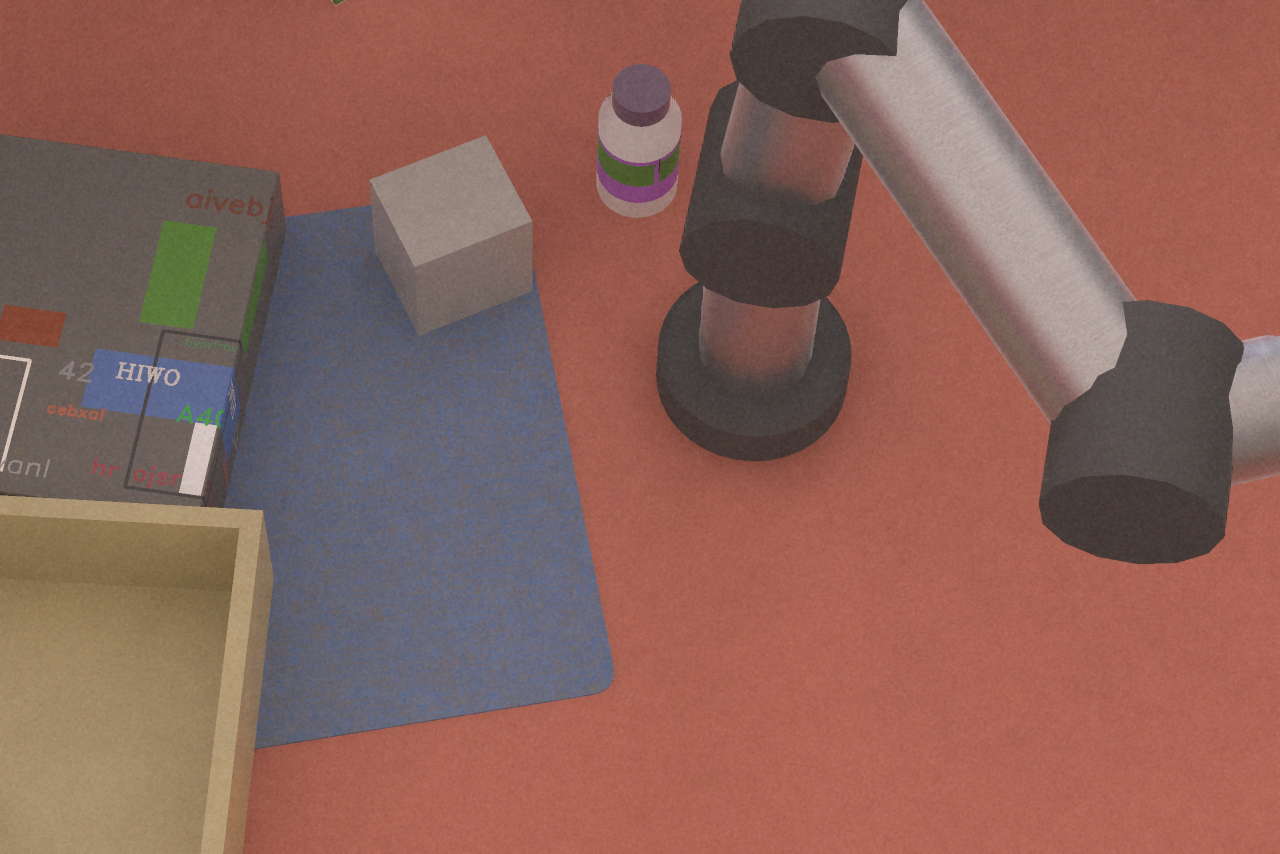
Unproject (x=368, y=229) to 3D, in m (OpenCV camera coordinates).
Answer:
(-0.144, -0.105, 1.746)

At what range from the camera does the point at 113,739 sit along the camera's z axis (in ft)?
5.253

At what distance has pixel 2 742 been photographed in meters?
1.599

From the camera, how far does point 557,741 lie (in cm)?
161.2

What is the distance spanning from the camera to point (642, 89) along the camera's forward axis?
168.7 centimetres

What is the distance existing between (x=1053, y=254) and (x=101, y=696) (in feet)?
1.794

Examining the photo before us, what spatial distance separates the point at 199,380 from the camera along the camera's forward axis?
163.3cm

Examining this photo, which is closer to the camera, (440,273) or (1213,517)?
(1213,517)

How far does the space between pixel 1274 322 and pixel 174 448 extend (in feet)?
1.902

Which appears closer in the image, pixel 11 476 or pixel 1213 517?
pixel 1213 517

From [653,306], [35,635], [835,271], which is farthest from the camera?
[653,306]

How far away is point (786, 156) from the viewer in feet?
4.824

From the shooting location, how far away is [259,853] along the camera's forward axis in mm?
1580

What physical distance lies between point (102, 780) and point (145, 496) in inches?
5.46

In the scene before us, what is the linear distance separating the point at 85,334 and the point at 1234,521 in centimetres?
58.9

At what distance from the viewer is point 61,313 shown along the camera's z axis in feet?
5.410

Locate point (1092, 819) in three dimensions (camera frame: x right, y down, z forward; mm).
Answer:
(220, 191, 1601)
